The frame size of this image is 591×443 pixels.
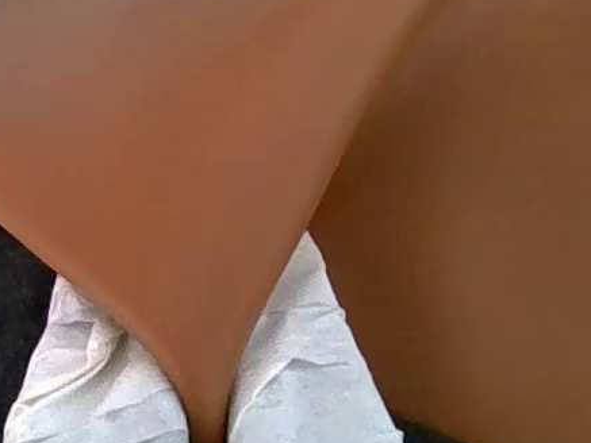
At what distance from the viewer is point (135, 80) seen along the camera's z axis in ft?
0.423

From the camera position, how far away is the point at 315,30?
12.6 cm

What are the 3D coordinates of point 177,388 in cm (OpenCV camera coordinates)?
(-1.3, 1.8, 9.6)

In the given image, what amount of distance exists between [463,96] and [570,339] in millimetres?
41

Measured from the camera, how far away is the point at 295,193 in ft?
0.367

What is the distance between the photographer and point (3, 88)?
0.453 feet

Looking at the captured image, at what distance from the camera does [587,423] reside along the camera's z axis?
14.3 cm

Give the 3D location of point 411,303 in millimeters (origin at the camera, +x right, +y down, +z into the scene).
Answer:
(18, 14, 154)

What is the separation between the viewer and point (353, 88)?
122 mm

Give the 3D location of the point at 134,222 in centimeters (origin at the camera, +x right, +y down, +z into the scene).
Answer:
(-2.0, 0.0, 11.0)

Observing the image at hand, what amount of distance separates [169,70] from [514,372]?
0.072m

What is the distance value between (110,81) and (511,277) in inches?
2.79

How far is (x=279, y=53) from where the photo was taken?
124 mm

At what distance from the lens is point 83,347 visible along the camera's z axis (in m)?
0.099

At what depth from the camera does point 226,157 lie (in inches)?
4.50

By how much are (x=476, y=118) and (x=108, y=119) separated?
0.196ft

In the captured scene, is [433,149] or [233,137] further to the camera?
[433,149]

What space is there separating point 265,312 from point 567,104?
65mm

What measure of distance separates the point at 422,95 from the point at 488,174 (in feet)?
0.055
